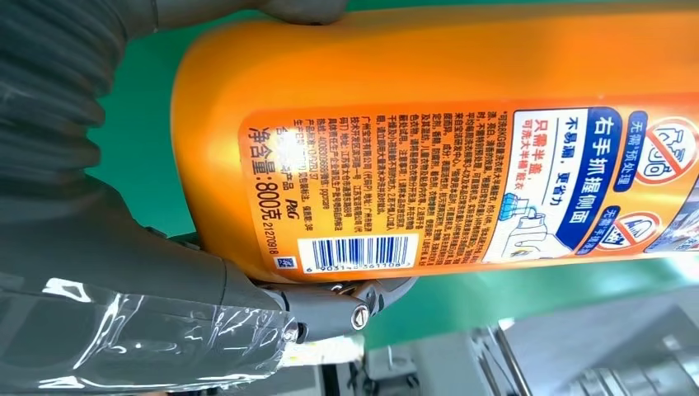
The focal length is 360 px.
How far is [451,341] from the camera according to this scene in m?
1.185

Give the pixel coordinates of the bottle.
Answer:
(428, 148)
